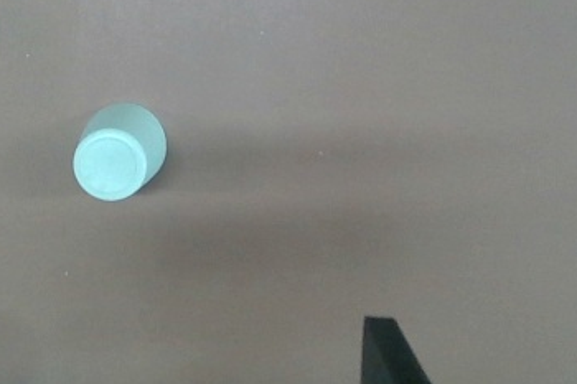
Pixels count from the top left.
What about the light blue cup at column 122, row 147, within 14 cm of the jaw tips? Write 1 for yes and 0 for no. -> 0
